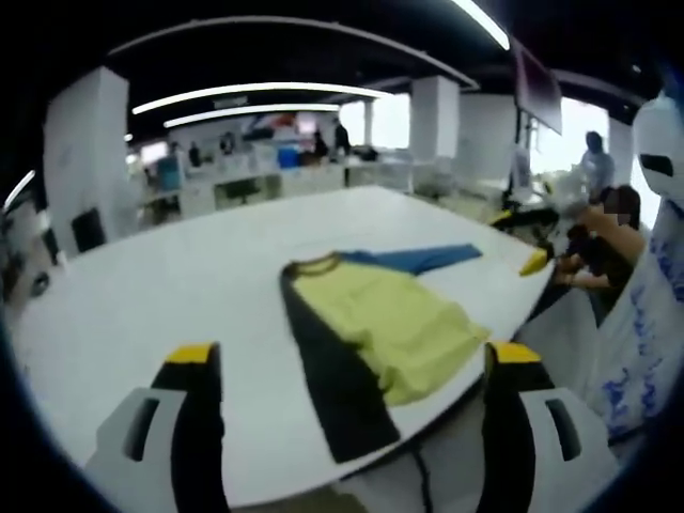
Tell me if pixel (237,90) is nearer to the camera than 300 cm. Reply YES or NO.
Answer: NO
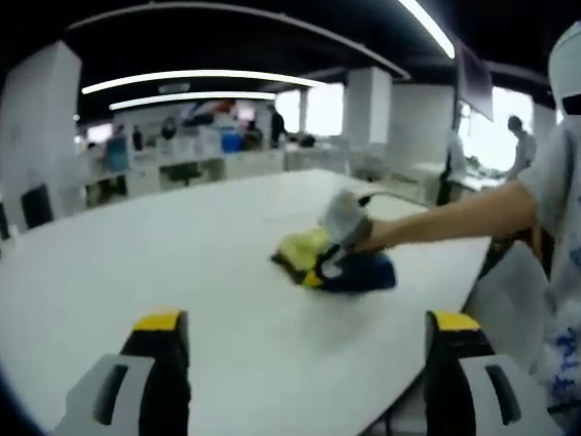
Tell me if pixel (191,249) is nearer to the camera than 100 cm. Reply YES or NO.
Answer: YES
